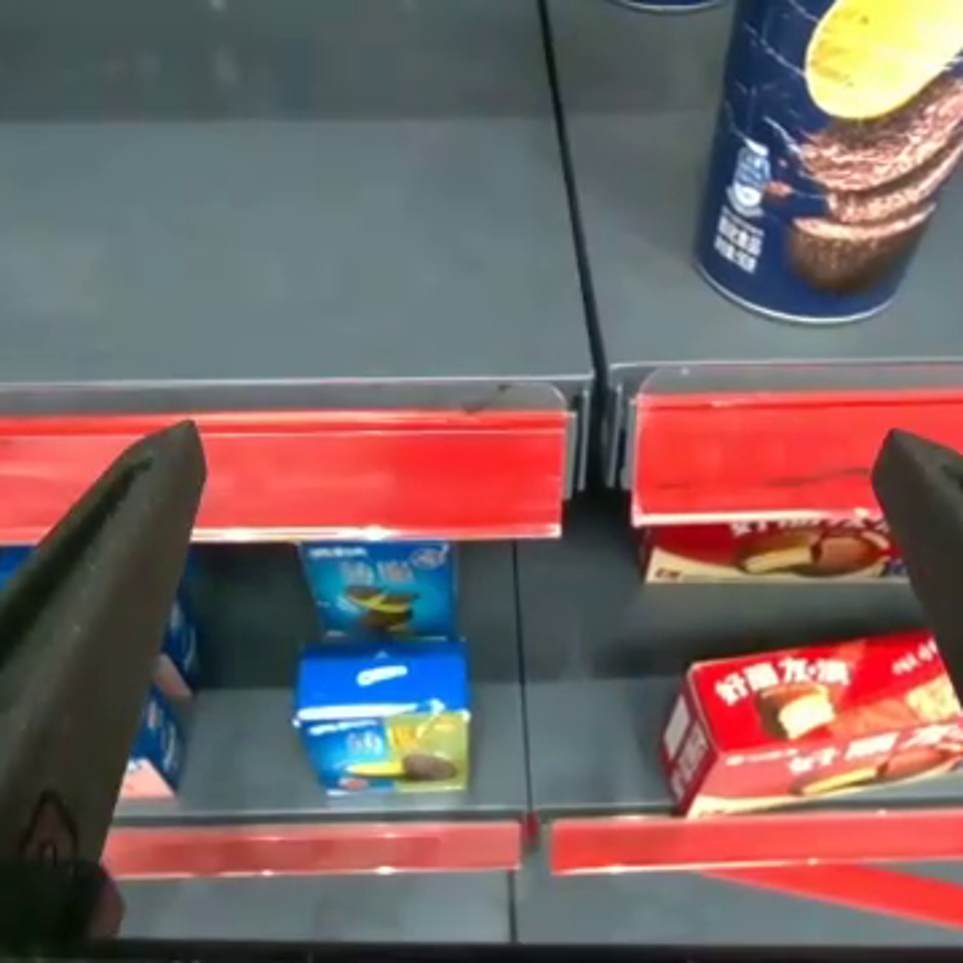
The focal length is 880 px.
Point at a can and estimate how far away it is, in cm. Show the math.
Location: (865, 78)
Edges: (717, 125), (955, 167)
Size in pixels = sqrt((955 - 717)^2 + (167 - 125)^2) = 242 px
True size: about 6.4 cm
Depth = focal length * true size / size in pixels = 880 * 6.4 / 242 = 23.3 cm
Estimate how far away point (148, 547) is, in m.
0.101
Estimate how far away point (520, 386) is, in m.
0.259
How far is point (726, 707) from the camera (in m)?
0.522
